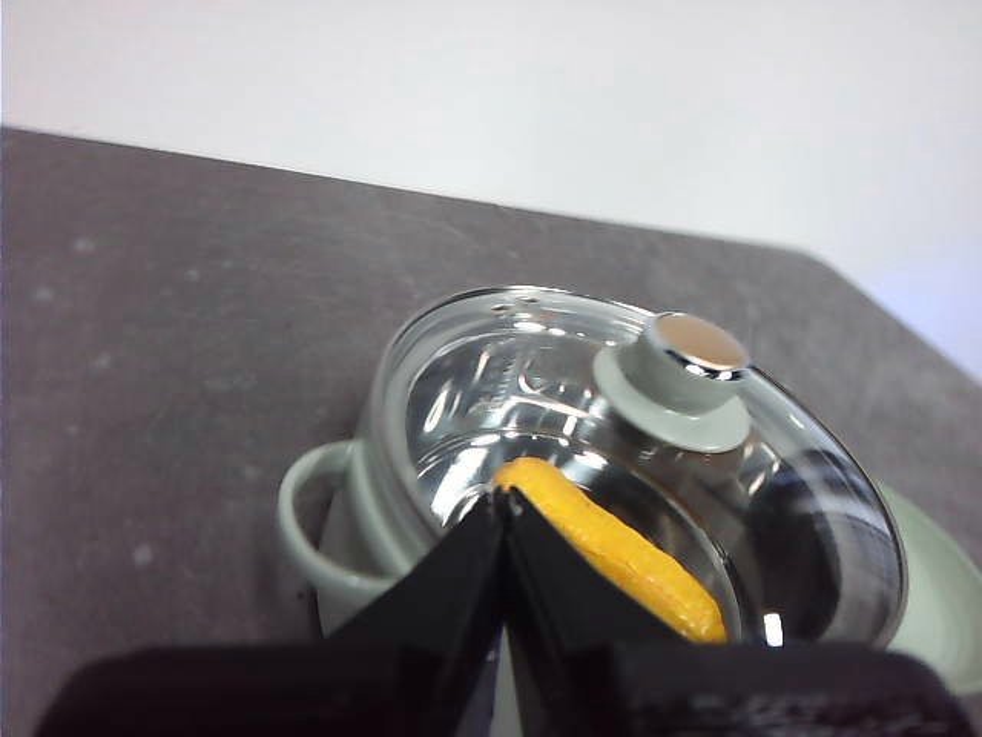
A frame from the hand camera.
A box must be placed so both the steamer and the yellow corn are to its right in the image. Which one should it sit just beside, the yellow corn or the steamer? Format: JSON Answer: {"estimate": "the steamer"}
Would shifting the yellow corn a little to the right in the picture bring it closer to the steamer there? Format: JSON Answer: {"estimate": "no"}
